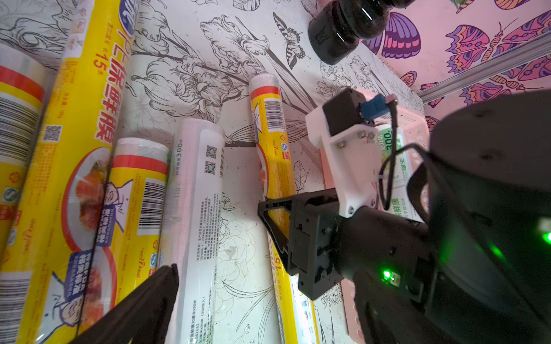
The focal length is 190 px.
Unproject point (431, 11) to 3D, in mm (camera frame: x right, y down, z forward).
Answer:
(383, -339, 444)

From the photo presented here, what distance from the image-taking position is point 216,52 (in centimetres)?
24.9

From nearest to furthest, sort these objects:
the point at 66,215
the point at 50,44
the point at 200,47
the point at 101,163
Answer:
the point at 66,215
the point at 101,163
the point at 50,44
the point at 200,47

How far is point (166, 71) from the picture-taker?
209 millimetres

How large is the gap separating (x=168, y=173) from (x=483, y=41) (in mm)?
783

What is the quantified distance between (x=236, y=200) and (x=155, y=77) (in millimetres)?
149

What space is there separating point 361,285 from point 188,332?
12.6 cm

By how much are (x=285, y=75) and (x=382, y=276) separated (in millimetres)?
284

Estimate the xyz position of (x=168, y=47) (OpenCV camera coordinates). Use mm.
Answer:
(-109, -127, 216)

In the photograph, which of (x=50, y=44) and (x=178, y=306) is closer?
(x=178, y=306)

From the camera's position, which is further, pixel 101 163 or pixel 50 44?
pixel 50 44

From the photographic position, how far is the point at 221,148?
183mm

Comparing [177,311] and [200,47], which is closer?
[177,311]

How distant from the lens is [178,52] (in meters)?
0.221

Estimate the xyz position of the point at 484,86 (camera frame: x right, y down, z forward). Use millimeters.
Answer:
(639, -225, 562)

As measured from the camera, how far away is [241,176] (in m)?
0.233

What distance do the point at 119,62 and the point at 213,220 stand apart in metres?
0.146

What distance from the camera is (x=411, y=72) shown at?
59.3 centimetres

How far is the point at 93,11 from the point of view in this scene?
0.151 metres

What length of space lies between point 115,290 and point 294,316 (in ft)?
0.498

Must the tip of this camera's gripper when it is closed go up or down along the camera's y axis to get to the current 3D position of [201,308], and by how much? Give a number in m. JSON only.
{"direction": "down", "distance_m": 0.048}

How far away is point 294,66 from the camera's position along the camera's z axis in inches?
12.89

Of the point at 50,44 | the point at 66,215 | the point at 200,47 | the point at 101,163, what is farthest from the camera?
the point at 200,47

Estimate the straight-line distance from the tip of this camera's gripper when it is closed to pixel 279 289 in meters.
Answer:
0.121

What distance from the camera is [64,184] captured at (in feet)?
0.398

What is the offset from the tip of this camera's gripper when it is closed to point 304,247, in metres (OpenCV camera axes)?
(0.027, 0.001, 0.040)

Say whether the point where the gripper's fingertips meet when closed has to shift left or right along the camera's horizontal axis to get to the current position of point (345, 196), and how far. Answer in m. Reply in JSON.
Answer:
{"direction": "right", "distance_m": 0.055}
